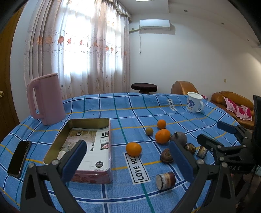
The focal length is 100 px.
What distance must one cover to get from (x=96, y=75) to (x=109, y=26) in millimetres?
1104

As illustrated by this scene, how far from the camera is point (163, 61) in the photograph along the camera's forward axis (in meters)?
2.221

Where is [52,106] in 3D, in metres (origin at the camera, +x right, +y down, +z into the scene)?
(-0.319, -0.023, 0.339)

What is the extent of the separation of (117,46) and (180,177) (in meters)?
2.332

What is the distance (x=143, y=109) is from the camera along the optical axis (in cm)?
49.2

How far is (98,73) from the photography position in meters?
1.421

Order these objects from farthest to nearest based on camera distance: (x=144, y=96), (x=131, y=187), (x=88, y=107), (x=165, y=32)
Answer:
(x=165, y=32)
(x=144, y=96)
(x=88, y=107)
(x=131, y=187)

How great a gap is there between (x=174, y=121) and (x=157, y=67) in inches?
93.12

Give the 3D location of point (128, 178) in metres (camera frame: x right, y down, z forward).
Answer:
(0.002, 0.138, 0.175)

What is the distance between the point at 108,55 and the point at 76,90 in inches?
36.88

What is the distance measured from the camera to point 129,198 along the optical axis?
5.20 inches

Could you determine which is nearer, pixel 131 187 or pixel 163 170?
pixel 131 187

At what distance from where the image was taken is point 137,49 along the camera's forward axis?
2.320m

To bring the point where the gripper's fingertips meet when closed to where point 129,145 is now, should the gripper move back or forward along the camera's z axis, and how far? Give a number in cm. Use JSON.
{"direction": "forward", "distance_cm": 10.4}

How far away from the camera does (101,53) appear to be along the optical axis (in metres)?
1.410

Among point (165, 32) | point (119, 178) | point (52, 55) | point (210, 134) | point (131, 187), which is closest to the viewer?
point (131, 187)

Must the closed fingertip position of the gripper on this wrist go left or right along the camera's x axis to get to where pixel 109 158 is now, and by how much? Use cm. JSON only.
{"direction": "left", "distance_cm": 3.5}

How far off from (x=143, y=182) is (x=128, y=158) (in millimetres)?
76

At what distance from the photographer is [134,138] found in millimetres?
296

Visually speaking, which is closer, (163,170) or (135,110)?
(163,170)

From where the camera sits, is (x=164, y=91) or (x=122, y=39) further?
(x=164, y=91)

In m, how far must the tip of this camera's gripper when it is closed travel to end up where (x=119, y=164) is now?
0.119

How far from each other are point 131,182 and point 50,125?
39.4cm

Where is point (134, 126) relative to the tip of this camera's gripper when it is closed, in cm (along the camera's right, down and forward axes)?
(2.6, 1.7, 23.0)

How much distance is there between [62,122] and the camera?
0.368m

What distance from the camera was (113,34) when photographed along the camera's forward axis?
1.575 meters

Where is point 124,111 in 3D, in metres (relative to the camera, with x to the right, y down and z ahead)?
(-0.016, -0.001, 0.469)
